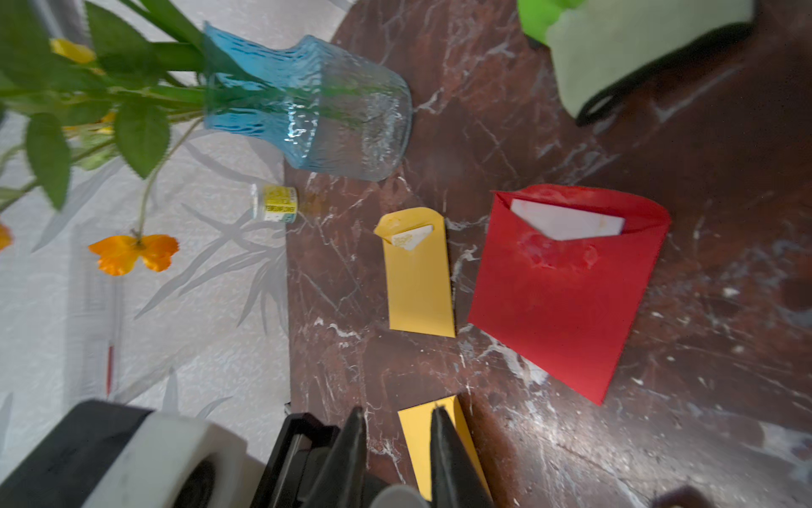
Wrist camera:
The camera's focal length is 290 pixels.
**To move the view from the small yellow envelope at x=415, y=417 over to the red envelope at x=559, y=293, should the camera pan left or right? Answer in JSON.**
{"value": "right"}

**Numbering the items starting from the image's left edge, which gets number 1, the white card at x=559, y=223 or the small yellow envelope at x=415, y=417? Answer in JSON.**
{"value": "the small yellow envelope"}

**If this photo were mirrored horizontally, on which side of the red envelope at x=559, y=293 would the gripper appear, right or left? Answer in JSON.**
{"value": "right"}

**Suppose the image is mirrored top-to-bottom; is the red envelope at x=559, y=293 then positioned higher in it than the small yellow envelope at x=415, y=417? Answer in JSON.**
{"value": "no"}

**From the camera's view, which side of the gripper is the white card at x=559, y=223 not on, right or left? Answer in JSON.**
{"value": "left"}

